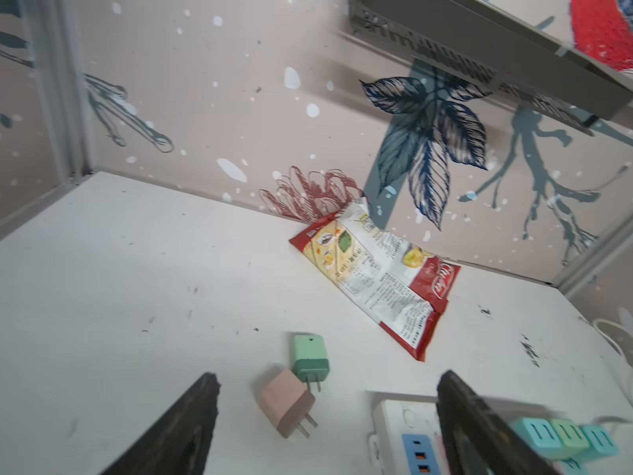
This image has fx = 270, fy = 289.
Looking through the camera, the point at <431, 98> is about 19.5 inches away.
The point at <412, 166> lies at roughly 22.3 inches from the camera.
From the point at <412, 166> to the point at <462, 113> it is 5.1 inches.
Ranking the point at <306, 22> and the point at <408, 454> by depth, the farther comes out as the point at <306, 22>.
